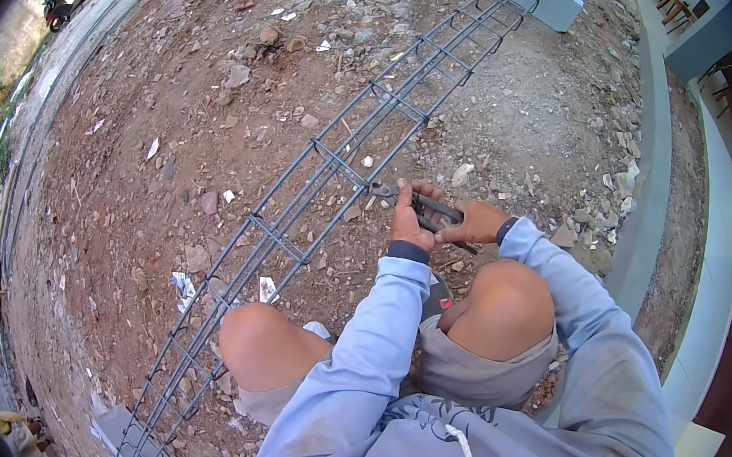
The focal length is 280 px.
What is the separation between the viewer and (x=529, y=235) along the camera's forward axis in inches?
13.04

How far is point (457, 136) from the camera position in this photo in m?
0.688

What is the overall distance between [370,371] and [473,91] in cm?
75.5

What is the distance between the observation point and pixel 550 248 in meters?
0.311

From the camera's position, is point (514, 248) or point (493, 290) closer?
point (493, 290)

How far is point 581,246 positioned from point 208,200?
1068mm

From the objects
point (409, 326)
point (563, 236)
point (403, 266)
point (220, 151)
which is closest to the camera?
point (409, 326)

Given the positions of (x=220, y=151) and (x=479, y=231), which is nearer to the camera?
(x=479, y=231)

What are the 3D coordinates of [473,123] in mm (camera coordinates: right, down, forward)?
(294, -291, 685)

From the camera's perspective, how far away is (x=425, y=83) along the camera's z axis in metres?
0.706

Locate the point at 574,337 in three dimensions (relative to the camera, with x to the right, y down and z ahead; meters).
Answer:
(0.250, 0.131, 0.245)

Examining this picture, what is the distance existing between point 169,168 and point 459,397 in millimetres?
935

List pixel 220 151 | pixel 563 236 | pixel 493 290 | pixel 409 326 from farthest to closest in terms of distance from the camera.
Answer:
1. pixel 220 151
2. pixel 563 236
3. pixel 409 326
4. pixel 493 290

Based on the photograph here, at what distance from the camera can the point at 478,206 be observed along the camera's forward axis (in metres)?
0.407

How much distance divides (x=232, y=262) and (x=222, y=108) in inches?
18.80

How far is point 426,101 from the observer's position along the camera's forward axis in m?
0.701

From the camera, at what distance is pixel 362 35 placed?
73.7cm

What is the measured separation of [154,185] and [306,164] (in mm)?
524

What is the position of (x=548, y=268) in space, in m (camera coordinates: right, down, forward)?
(0.235, 0.051, 0.300)

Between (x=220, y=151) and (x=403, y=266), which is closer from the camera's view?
(x=403, y=266)

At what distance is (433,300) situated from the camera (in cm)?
59.9

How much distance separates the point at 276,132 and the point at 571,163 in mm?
873

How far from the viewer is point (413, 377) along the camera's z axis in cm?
45.0
